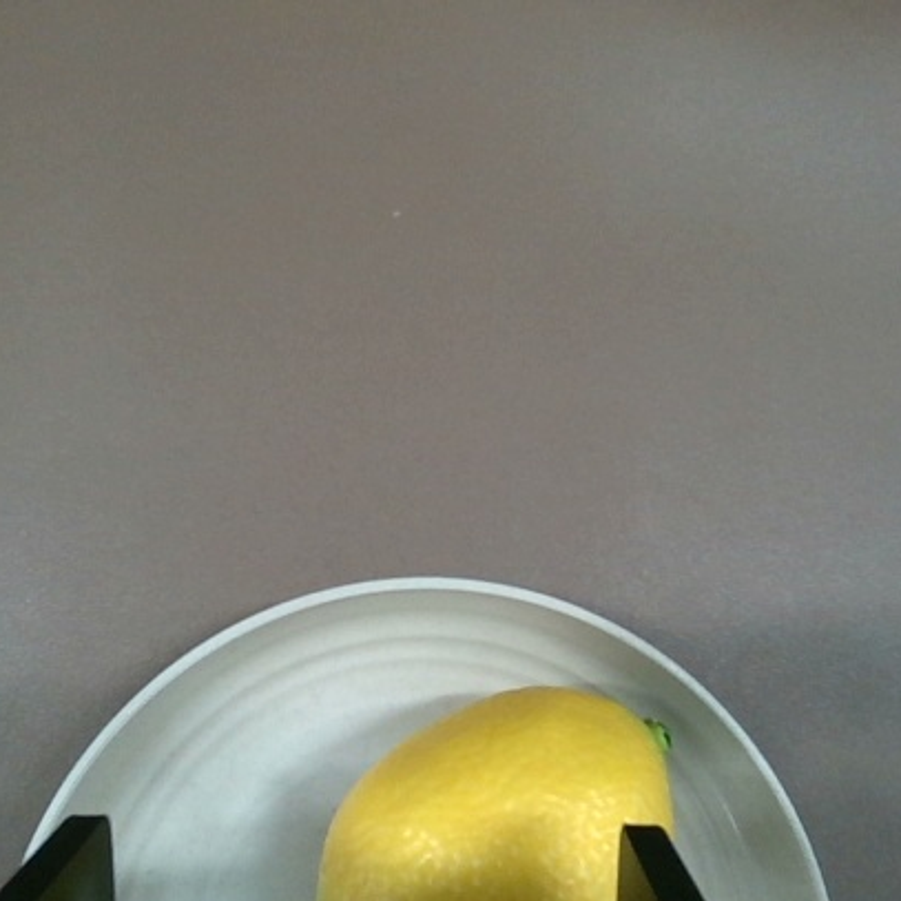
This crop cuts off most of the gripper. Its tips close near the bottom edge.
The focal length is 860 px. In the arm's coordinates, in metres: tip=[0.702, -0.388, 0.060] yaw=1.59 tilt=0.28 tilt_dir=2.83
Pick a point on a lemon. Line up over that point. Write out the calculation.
Lemon: pixel (465, 891)
Going straight down, the gripper lands at: (366, 862)
Gap right in the image ≈ 0.019 m
Gap up in the image ≈ -0.004 m
Image right, in the arm's axes = (cos(yaw), sin(yaw)) = (cos(1.59), sin(1.59)) = (-0.019, 1.000)
Image up, in the arm's axes = (-sin(yaw), cos(yaw)) = (-1.000, -0.019)
Move = gap right × image right + gap up × image up = 0.019 × (-0.019, 1.000) + (-0.004) × (-1.000, -0.019) = (0.004, 0.019) m
New position = tip + move = (0.702, -0.388) + (0.004, 0.019) = (0.706, -0.369) m
Length of the move = √(0.004² + 0.019²) = 0.019 m
Lined up before the move (within 0.02 m)? 0.019 < 0.02, so yes
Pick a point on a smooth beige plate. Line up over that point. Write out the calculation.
Smooth beige plate: pixel (224, 769)
Going straight down, the gripper lands at: (366, 862)
Gap right in the image ≈ -0.034 m
Gap up in the image ≈ 0.015 m
Image right, in the arm's axes = (cos(yaw), sin(yaw)) = (cos(1.59), sin(1.59)) = (-0.019, 1.000)
Image up, in the arm's axes = (-sin(yaw), cos(yaw)) = (-1.000, -0.019)
Move = gap right × image right + gap up × image up = -0.034 × (-0.019, 1.000) + 0.015 × (-1.000, -0.019) = (-0.014, -0.034) m
New position = tip + move = (0.702, -0.388) + (-0.014, -0.034) = (0.688, -0.422) m
Length of the move = √((-0.014)² + (-0.034)²) = 0.037 m
Lined up before the move (within 0.02 m)? 0.037 ≥ 0.02, so no
